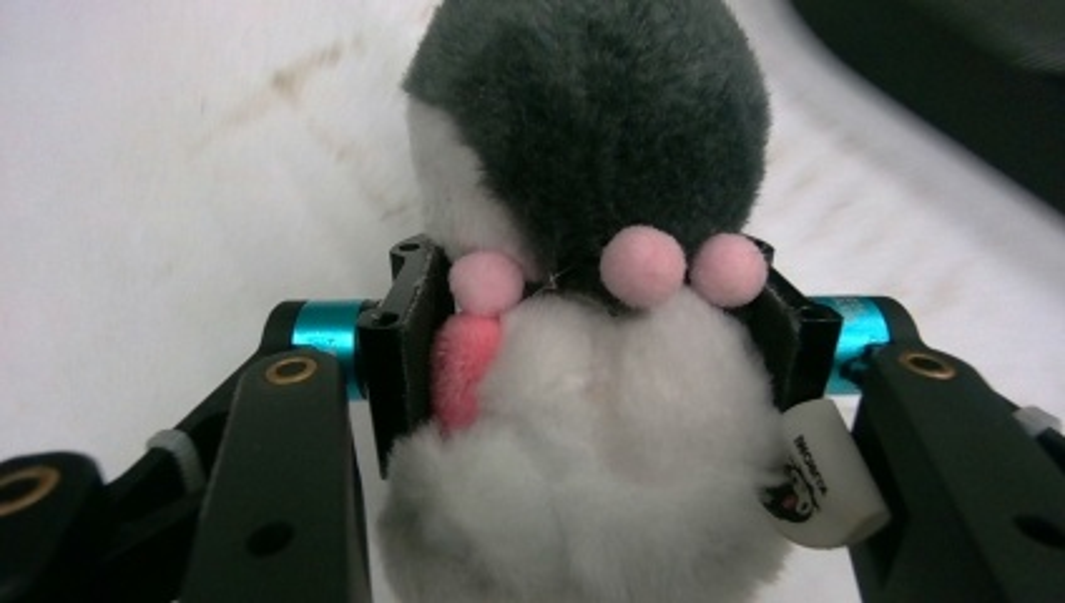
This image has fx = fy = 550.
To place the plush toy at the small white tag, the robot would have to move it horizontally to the right in the image.
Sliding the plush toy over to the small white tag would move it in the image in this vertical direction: down.
